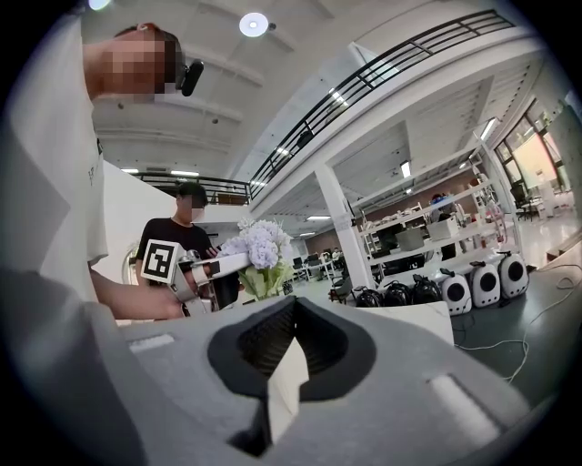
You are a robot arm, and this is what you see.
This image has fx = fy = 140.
Q: How far back from the flowers at (258,246) is the point at (303,138) along the optical axis? Answer in a sentence.
A: The point at (303,138) is farther by 8.1 ft.
Q: Tell me whether the point at (378,223) is closer to the camera than the point at (200,173). True or false?
A: true
Q: What's the spatial distance between the flowers at (258,246) and the point at (303,138)? Tell me briefly.
A: Close to 10.4 ft.
Q: Estimate how far from the lens the point at (359,163) is. Tell me briefly.
A: Looks like 8.7 ft.
Q: Say the depth of the point at (312,258). Answer in a sentence.
A: It's roughly 18.5 ft from the lens.
Q: which of the point at (241,255) and the point at (286,213) does the camera see from farther away
Tell me briefly.
A: Probably the point at (286,213).
